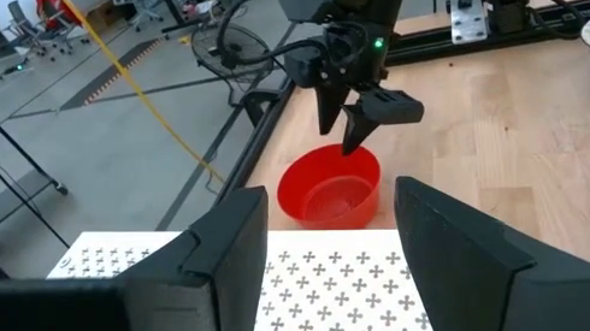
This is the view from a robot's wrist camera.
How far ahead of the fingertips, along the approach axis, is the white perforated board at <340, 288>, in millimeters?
About 64 mm.
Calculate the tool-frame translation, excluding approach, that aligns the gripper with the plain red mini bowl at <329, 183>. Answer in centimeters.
Right: 3.6 cm, then down: 18.1 cm.
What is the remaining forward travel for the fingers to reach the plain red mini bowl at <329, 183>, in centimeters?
About 33.5 cm.
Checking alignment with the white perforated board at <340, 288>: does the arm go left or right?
Right.
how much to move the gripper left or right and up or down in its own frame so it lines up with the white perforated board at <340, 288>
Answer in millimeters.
Right: 15 mm, then down: 94 mm.
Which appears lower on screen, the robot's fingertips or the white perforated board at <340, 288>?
The white perforated board at <340, 288>.
